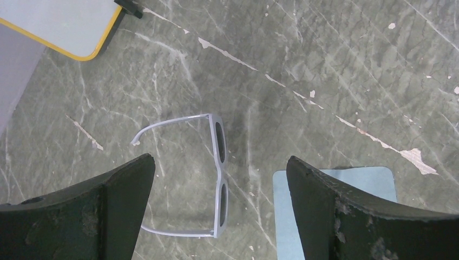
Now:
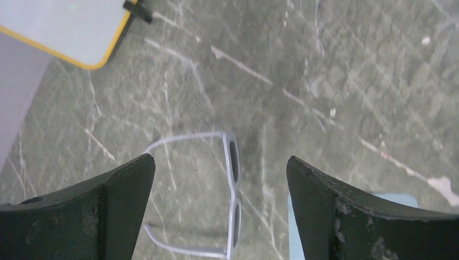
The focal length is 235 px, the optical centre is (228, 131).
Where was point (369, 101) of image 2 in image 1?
[345, 81]
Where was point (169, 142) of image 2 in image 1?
[157, 128]
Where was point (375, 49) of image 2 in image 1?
[348, 35]
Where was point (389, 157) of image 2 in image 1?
[365, 133]
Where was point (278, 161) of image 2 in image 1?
[263, 143]
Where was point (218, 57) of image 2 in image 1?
[205, 47]
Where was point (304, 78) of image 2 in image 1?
[285, 64]
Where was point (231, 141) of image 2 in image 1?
[217, 122]
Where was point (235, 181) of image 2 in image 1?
[222, 164]
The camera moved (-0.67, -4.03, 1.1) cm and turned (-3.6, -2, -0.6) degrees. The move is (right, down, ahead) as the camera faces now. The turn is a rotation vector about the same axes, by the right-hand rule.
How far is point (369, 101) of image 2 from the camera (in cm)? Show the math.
Same point in image 1: (345, 81)
Lens distortion: small
Corrected for the turn = (345, 81) rotated by (3.6, 2, 0.6) degrees = (358, 66)
Disparity in y = 66 − 101 = -35 px
Pixels from centre = 66 − 131 = -65 px
Depth = (focal length × move down − pixels from centre × move ahead) / disparity = (235 × (-4.03) − (-65) × 1.1) / (-35) = (-947.05 − (-71.5)) / (-35) = -875.55 / (-35) = 25.0 cm
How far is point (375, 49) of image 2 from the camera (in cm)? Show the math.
Same point in image 1: (348, 35)
Lens distortion: small
Corrected for the turn = (348, 35) rotated by (3.6, 2, 0.6) degrees = (363, 17)
Disparity in y = 17 − 49 = -32 px
Pixels from centre = 17 − 131 = -114 px
Depth = (focal length × move down − pixels from centre × move ahead) / disparity = (235 × (-4.03) − (-114) × 1.1) / (-32) = (-947.05 − (-125.4)) / (-32) = -821.65 / (-32) = 25.7 cm
